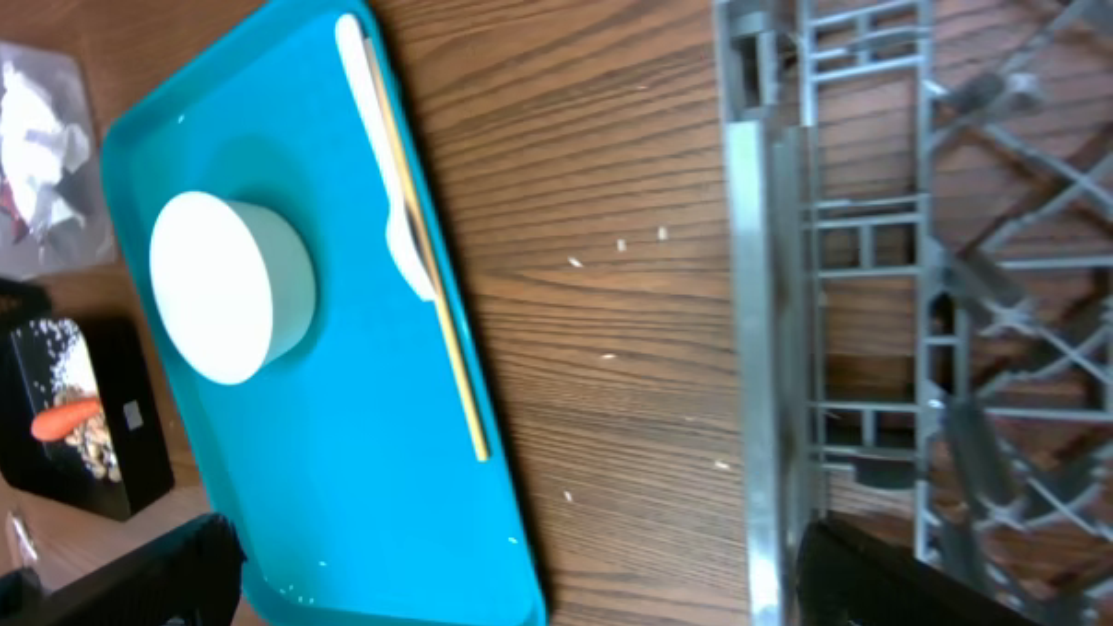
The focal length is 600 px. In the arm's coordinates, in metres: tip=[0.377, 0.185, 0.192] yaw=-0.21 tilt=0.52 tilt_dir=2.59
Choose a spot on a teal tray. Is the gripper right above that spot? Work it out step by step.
Teal tray: at (352, 488)
Going straight down, the gripper lands at: (734, 308)
Offset right in the picture ≈ -0.239 m
Offset up in the picture ≈ -0.156 m
Picture right, in the arm's axes = (cos(yaw), sin(yaw)) = (cos(-0.21), sin(-0.21)) = (0.978, -0.208)
Picture up, in the arm's axes = (-sin(yaw), cos(yaw)) = (0.208, 0.978)
Move = offset right × picture right + offset up × picture up = -0.239 × (0.978, -0.208) + (-0.156) × (0.208, 0.978) = (-0.266, -0.103) m
Target = tip + move = (0.377, 0.185) + (-0.266, -0.103) = (0.111, 0.082) m
Length of the move = √((-0.266)² + (-0.103)²) = 0.285 m
Lined up (within 0.02 m)? 0.285 ≥ 0.02, so no
